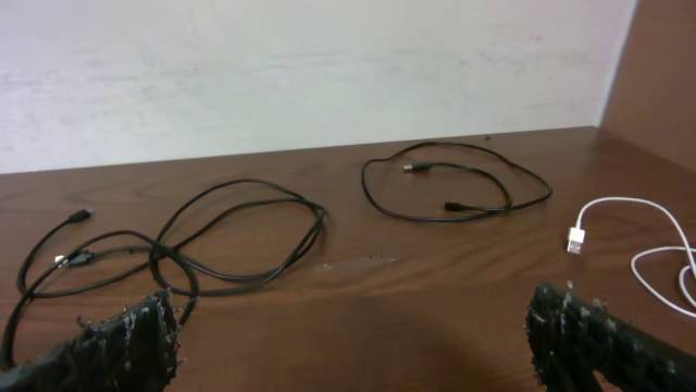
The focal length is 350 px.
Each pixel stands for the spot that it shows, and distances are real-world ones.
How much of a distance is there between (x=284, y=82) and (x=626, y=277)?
1.648 ft

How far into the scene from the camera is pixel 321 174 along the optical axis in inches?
21.01

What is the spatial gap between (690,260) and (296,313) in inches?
15.12

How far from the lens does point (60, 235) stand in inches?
16.59

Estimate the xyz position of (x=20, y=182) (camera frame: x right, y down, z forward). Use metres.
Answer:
(-0.511, -0.019, 0.551)

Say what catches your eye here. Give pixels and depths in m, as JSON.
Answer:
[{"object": "brown panel", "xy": [666, 65], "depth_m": 0.532}]

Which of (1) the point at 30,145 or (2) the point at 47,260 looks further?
(1) the point at 30,145

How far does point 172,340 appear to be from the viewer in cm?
9.4

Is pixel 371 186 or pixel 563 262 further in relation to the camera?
pixel 371 186

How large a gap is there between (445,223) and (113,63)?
52.3cm

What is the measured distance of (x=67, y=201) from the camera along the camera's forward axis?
1.609 feet

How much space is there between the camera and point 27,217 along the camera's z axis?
18.14 inches

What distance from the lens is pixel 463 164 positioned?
0.547 metres

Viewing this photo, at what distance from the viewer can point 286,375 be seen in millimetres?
260

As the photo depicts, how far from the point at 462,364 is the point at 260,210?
295 millimetres

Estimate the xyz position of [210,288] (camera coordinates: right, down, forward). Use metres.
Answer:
(-0.129, 0.090, 0.338)

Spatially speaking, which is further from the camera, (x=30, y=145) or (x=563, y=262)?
(x=30, y=145)

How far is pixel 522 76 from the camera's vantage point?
610 millimetres
